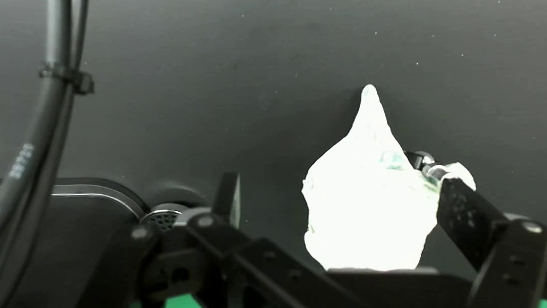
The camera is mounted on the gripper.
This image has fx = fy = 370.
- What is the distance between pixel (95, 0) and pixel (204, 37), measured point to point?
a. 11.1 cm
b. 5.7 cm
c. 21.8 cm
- a
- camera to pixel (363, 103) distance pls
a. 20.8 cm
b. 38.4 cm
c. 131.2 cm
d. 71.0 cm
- b
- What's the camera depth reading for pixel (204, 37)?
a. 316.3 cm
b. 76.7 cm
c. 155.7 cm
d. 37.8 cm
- d
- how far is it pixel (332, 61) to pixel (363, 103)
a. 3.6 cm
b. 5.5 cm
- b
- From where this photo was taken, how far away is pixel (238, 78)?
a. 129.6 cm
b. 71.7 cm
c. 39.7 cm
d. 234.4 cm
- c
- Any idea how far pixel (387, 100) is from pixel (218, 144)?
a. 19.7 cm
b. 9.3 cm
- a
